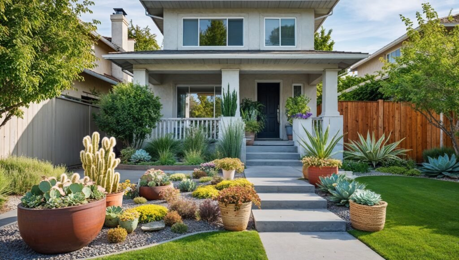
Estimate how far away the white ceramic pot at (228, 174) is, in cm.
638.7
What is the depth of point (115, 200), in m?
4.20
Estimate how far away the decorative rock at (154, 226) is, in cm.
380.7
